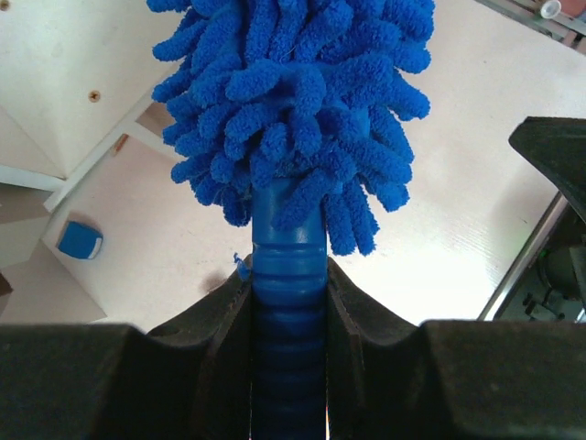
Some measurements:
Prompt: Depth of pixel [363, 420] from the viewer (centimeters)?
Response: 6.5cm, roughly.

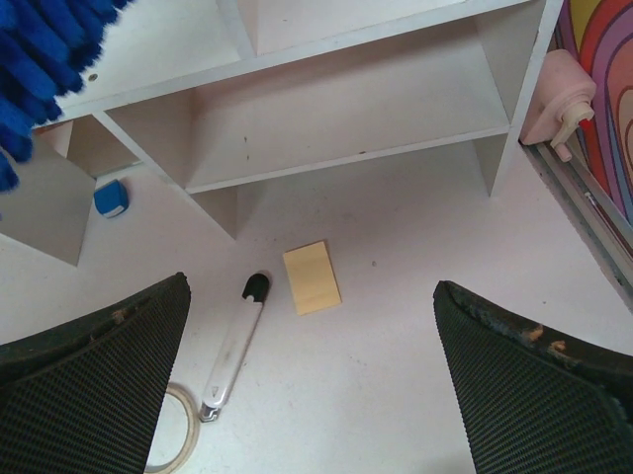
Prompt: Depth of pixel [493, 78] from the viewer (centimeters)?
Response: 35.8cm, roughly.

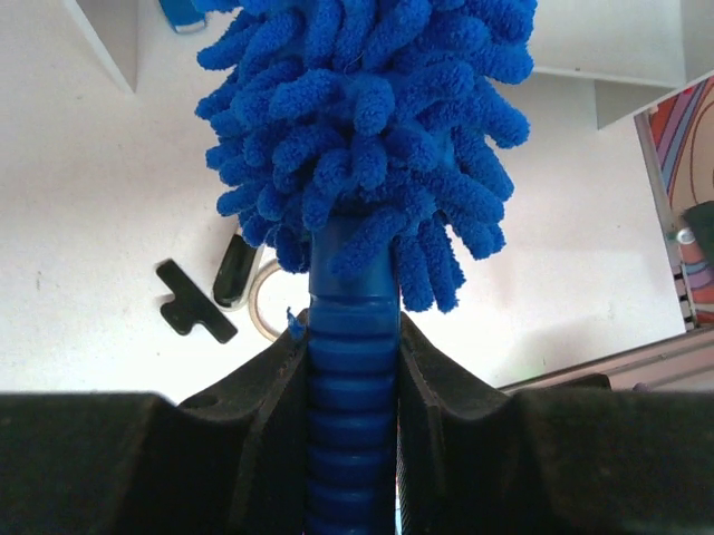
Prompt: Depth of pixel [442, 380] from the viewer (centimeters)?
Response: 8.7cm, roughly.

